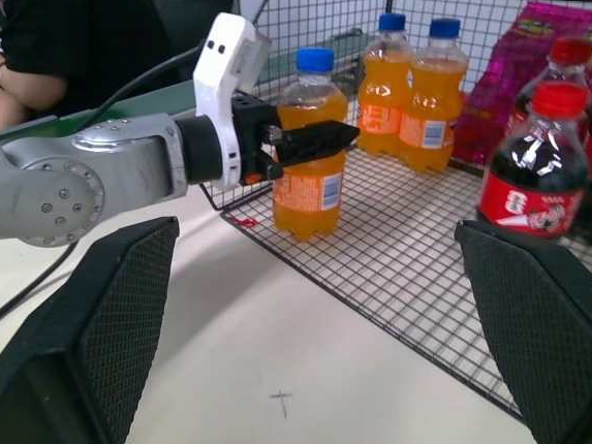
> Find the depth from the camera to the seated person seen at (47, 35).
About 0.734 m
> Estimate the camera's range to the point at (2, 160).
About 0.196 m
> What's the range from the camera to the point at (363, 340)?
About 0.291 m
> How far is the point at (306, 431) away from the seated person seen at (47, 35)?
About 0.834 m
